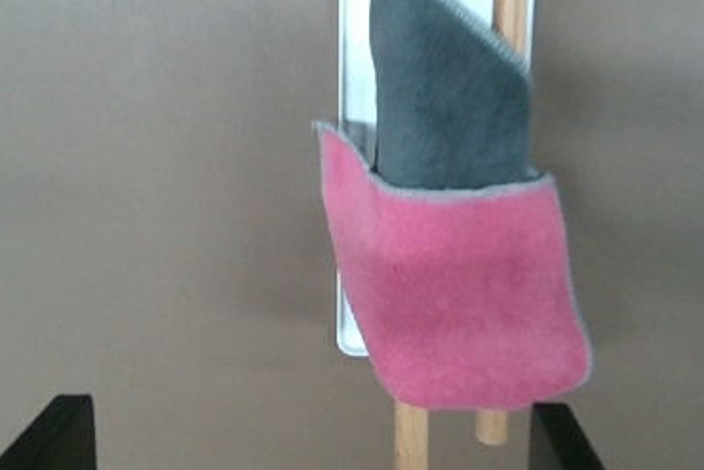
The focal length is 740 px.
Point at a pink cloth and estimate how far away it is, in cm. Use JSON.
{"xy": [453, 274], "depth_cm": 31.0}
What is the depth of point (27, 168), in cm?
44.0
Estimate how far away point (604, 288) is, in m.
0.441
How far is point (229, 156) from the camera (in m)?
0.435
